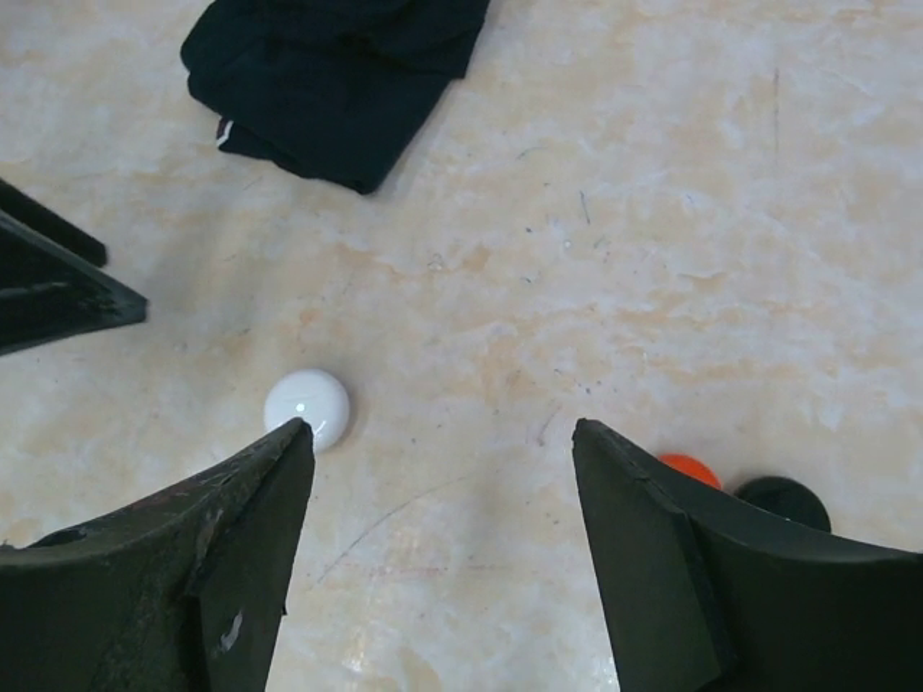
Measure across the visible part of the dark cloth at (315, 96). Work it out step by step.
Actual size ≈ 16.8 cm
Edge pixels: (192, 96), (440, 96)
Size in the image = 440 - 192 = 248 px
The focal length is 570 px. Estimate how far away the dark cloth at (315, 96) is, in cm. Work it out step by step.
Distance from the camera = focal length · actual size / size in the image = 570 · 16.8 / 248 = 38.6 cm
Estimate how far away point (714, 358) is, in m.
0.33
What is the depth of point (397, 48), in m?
0.36
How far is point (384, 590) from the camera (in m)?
0.31
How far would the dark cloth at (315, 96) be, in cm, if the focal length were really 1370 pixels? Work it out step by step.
Distance from the camera = focal length · actual size / size in the image = 1370 · 16.8 / 248 = 92.8 cm
